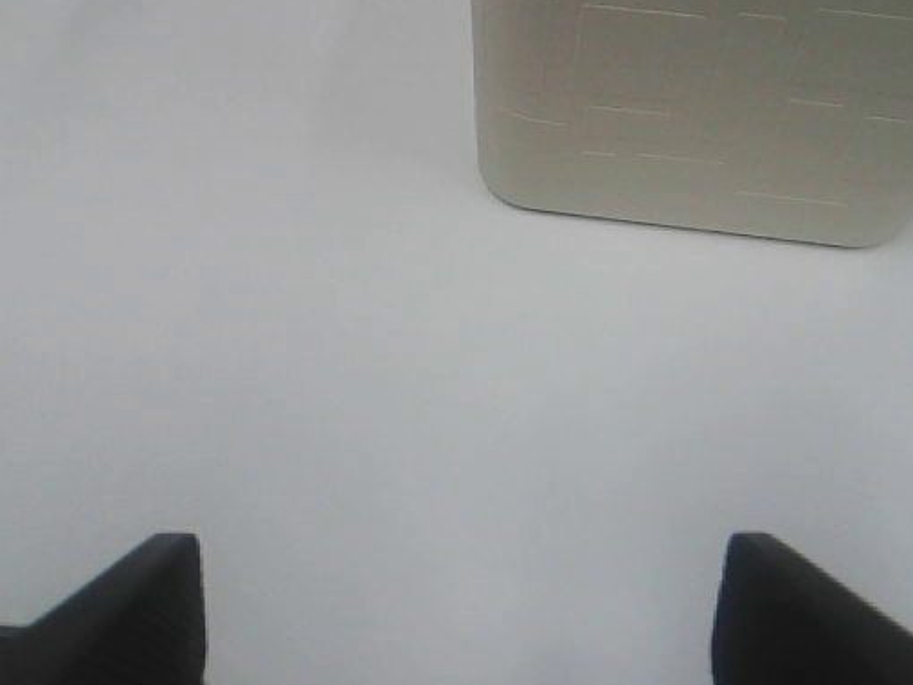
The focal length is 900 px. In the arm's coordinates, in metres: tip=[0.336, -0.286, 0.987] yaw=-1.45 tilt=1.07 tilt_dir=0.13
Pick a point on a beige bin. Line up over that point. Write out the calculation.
Beige bin: pixel (730, 89)
Going straight down, the gripper lands: below the picture
Gap right in the picture ≈ 0.110 m
Gap up in the picture ≈ 0.261 m
Picture right, in the arm's axes = (cos(yaw), sin(yaw)) = (cos(-1.45), sin(-1.45)) = (0.121, -0.993)
Picture up, in the arm's axes = (-sin(yaw), cos(yaw)) = (0.993, 0.121)
Move = gap right × picture right + gap up × picture up = 0.110 × (0.121, -0.993) + 0.261 × (0.993, 0.121) = (0.272, -0.078) m
Target = tip + move = (0.336, -0.286) + (0.272, -0.078) = (0.608, -0.364) m
Length of the move = √(0.272² + (-0.078)²) = 0.283 m
Lined up before moving (within 0.02 m)? 0.283 ≥ 0.02, so no
